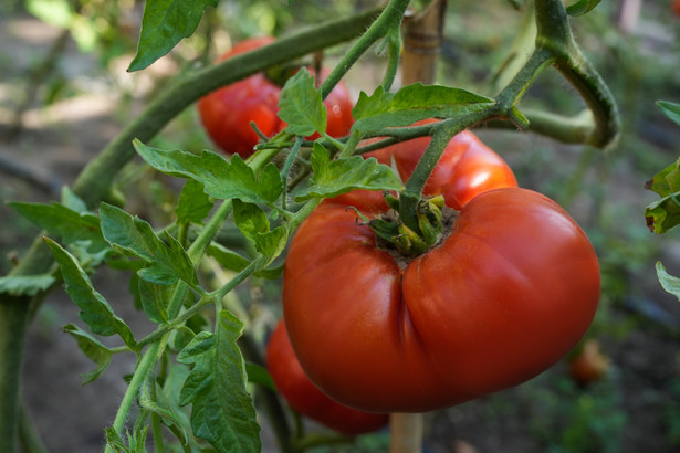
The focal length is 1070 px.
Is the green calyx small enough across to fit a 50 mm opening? Yes
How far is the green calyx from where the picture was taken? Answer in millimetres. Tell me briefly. 373 mm, roughly.
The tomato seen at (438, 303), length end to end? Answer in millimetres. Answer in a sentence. It comes to about 105 mm.
